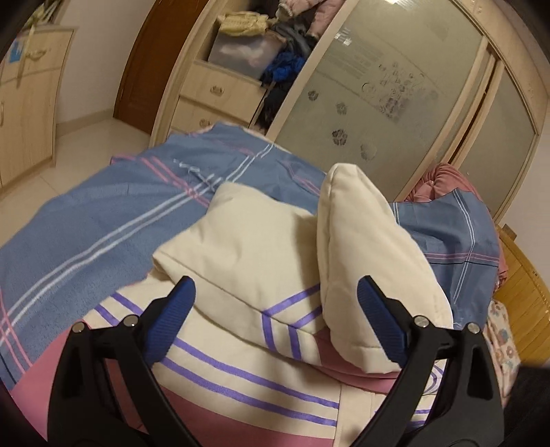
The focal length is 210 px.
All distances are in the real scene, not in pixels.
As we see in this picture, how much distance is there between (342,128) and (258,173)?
2.048ft

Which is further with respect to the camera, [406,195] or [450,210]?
[406,195]

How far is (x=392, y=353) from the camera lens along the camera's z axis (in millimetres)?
62

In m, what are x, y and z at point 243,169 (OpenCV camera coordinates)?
(-0.072, -0.113, 0.468)

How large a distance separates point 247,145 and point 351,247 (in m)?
0.563

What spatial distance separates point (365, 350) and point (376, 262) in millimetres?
62

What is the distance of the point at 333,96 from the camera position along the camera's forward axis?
81.4 centimetres

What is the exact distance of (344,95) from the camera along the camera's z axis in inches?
31.78

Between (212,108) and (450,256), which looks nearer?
(450,256)

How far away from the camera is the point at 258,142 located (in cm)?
70.5

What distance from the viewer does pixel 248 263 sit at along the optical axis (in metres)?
0.175

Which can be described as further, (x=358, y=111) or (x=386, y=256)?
(x=358, y=111)

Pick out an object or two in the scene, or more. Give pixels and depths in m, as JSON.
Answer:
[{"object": "blue plaid bedsheet", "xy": [103, 234], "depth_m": 0.178}]

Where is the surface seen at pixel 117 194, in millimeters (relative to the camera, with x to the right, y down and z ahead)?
(-213, -33, 227)

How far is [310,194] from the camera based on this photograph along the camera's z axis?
0.554 metres

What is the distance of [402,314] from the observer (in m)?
0.070

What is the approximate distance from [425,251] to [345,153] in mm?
585

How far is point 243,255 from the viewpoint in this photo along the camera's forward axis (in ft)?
0.587
